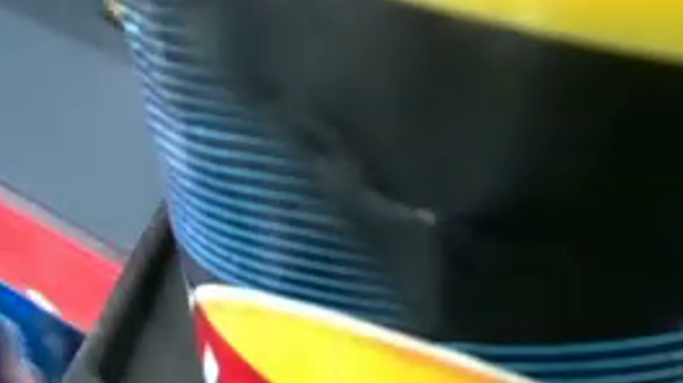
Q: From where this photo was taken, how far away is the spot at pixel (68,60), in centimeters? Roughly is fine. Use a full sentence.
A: The depth of the spot at pixel (68,60) is 50 cm.
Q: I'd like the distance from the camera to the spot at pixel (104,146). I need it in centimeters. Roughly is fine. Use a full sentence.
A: The range from the camera to the spot at pixel (104,146) is 45 cm.
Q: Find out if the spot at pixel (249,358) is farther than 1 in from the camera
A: yes
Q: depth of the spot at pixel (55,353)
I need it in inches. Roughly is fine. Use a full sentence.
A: The depth of the spot at pixel (55,353) is 28 in.
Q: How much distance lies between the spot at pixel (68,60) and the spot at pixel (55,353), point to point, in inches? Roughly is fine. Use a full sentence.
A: The distance separating the spot at pixel (68,60) and the spot at pixel (55,353) is roughly 12 in.
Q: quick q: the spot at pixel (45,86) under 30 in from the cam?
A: yes
